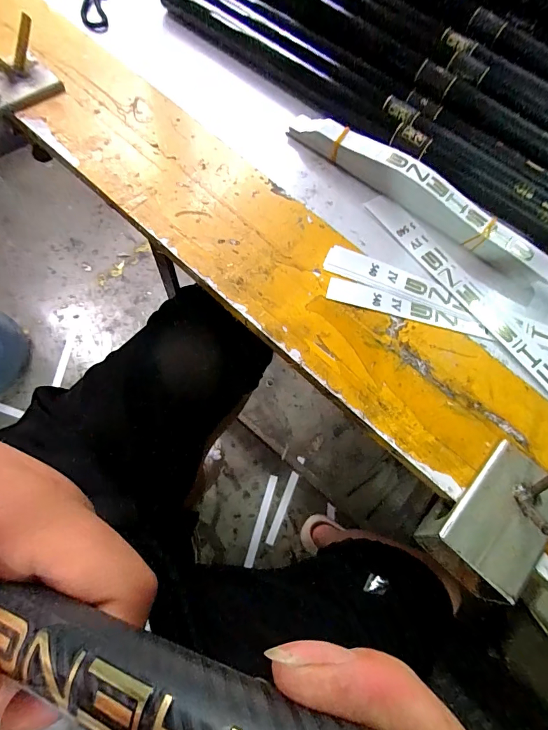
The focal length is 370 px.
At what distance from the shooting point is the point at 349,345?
10.75 inches

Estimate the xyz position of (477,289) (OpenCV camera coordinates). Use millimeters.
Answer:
(162, -59, 301)

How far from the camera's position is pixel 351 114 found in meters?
0.346

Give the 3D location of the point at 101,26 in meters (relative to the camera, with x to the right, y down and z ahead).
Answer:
(-0.168, -0.328, 0.384)

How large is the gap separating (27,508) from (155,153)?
315mm

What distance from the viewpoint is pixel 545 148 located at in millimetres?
325

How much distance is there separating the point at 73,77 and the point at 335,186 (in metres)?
0.262

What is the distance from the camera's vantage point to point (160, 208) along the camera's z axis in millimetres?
305

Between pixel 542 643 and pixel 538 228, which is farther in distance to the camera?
pixel 542 643

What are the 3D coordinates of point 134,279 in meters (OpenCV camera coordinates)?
(-0.411, -0.247, 1.110)

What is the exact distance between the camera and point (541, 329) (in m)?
0.290

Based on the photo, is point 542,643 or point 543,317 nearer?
point 543,317

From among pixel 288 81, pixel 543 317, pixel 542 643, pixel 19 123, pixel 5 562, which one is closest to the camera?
pixel 5 562

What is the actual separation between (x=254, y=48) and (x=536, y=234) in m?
0.314

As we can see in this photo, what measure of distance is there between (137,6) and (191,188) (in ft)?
0.781

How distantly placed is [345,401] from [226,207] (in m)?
0.186

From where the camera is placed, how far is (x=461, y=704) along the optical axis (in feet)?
2.465

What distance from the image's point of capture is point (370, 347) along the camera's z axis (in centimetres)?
27.4

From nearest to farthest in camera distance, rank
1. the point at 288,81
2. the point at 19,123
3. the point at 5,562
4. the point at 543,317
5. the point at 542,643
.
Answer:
1. the point at 5,562
2. the point at 543,317
3. the point at 19,123
4. the point at 288,81
5. the point at 542,643

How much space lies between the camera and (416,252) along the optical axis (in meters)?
0.311

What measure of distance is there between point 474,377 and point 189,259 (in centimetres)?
23.1

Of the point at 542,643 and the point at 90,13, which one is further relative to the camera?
the point at 542,643

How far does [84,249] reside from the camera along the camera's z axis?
3.693 ft
